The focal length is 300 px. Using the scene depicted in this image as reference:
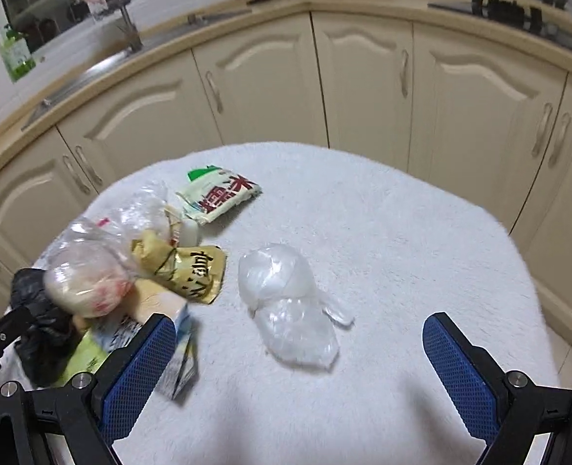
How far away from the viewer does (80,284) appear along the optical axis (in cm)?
15.9

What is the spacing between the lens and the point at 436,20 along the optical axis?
51.3 cm

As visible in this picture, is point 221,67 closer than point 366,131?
Yes

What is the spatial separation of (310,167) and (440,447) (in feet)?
0.889

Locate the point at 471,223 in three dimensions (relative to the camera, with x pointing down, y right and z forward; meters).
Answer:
(-0.007, 0.151, 0.213)

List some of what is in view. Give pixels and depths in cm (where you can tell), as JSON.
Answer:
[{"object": "clear bag", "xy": [287, 313]}, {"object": "white towel", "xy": [402, 250], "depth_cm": 21.8}]

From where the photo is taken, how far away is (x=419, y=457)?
0.122 m

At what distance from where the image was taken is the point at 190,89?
30.53 inches

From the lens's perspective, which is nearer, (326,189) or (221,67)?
(326,189)

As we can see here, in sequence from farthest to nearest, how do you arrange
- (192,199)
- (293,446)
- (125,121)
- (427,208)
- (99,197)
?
(125,121) → (99,197) → (192,199) → (427,208) → (293,446)

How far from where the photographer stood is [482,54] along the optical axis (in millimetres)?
478

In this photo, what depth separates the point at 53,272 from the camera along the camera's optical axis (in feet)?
0.533

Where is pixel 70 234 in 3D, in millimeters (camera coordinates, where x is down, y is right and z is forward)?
(2, -165, 188)

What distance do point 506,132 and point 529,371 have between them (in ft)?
2.147

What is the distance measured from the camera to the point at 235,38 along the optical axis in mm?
754

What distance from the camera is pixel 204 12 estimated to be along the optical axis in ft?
3.478

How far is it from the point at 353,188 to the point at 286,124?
85.2 cm

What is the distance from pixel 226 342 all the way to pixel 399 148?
0.894 metres
